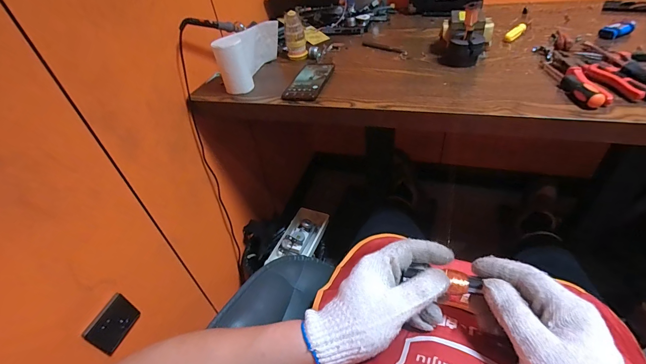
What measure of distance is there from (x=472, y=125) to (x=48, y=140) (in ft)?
3.906

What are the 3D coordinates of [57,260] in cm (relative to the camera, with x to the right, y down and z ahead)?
(-44.6, 13.2, 52.9)

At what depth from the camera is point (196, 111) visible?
0.684m

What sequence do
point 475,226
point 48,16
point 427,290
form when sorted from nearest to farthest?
point 427,290 → point 48,16 → point 475,226

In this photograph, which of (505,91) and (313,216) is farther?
(313,216)

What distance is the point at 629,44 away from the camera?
2.140ft

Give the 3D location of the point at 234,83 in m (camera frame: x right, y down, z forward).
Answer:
(-0.181, -0.202, 0.645)

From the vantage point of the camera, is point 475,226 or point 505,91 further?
point 475,226

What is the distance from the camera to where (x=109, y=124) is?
1.675 ft

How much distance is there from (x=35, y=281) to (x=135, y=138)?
0.277m

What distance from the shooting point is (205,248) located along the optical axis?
33.77 inches

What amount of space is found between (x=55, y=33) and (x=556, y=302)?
24.02 inches

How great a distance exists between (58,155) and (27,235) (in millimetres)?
128

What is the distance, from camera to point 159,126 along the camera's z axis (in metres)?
0.616

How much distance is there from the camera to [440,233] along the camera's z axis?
4.014 feet

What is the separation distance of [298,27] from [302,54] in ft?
0.211

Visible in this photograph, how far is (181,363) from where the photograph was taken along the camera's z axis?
1.000ft

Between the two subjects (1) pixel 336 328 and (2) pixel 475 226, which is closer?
(1) pixel 336 328

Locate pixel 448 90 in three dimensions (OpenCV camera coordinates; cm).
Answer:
(23.5, -17.1, 59.0)

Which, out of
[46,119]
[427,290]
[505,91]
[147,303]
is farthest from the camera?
[147,303]

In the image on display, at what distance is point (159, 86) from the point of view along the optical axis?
595 mm

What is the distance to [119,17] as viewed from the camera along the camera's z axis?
497 millimetres

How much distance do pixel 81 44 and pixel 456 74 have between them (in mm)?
637
